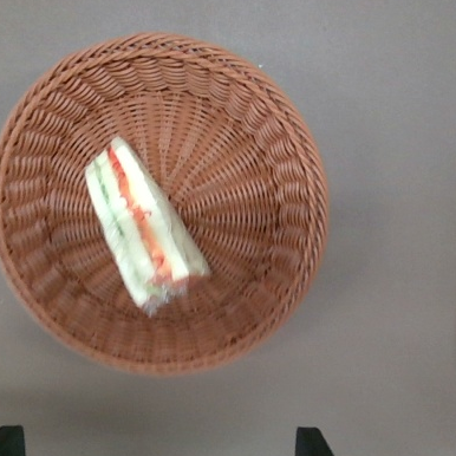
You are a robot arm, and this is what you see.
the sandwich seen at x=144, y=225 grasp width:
6cm
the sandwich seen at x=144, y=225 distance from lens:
35cm
